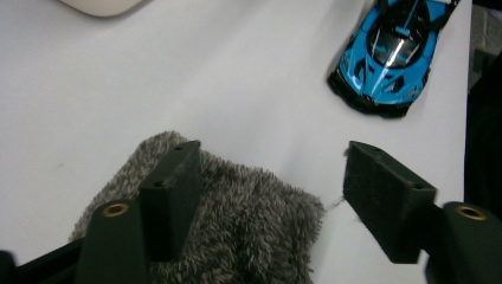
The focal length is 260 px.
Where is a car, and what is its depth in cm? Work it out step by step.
Position in the image: (379, 76)
Edges: (359, 27), (429, 67)
Span in pixels = √((429 - 359)² + (67 - 27)²) = 81 px
Real span ≈ 6.4 cm
Depth = focal length × real span / span in pixels = 260 × 6.4 / 81 = 20.5 cm
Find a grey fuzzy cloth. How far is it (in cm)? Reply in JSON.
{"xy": [255, 228], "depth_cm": 12.0}
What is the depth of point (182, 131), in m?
0.187
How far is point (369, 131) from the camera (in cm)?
19.7
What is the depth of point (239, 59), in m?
0.222
